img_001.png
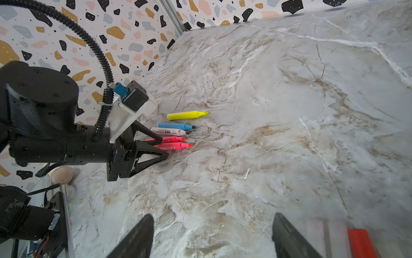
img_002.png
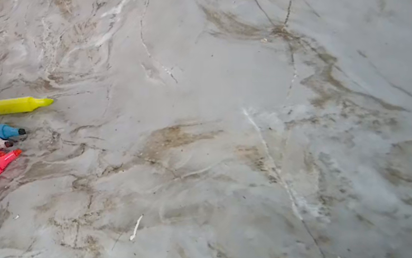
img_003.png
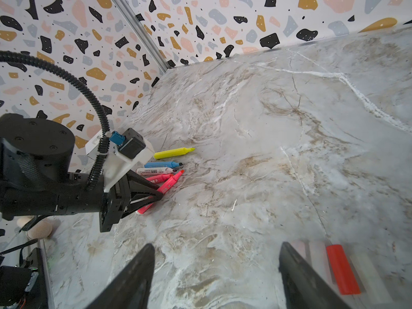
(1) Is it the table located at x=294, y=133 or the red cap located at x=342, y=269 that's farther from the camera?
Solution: table
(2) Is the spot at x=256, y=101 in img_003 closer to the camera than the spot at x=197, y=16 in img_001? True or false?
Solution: True
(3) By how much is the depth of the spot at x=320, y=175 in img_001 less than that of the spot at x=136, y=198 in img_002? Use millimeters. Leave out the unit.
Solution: 70
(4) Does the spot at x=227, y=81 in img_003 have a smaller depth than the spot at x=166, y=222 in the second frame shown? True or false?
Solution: False
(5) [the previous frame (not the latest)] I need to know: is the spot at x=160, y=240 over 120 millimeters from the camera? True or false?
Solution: True
